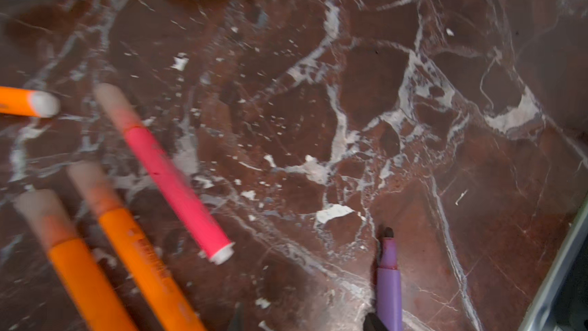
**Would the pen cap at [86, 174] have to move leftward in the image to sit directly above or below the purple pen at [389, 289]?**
no

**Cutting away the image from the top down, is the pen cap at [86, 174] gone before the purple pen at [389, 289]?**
yes

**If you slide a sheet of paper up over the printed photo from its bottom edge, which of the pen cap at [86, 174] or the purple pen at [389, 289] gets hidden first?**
the purple pen

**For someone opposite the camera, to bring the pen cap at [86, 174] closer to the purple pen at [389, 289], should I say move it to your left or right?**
left

